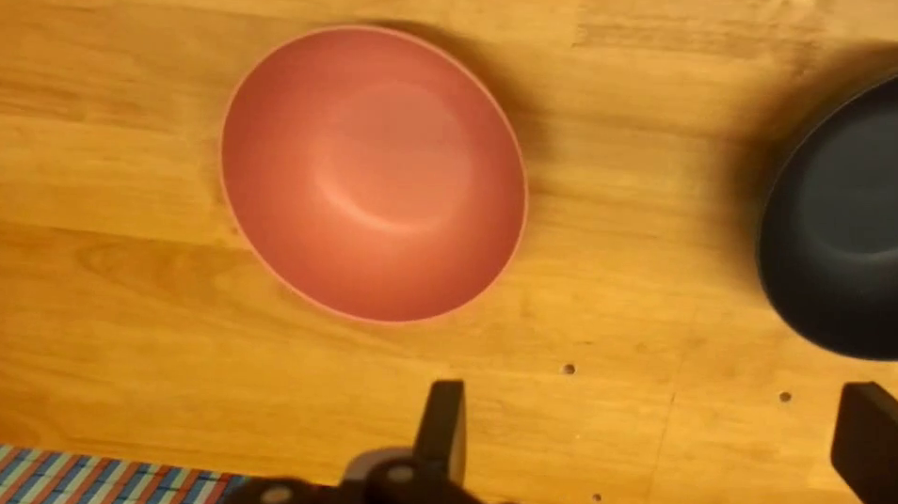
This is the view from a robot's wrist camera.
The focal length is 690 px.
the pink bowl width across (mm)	171
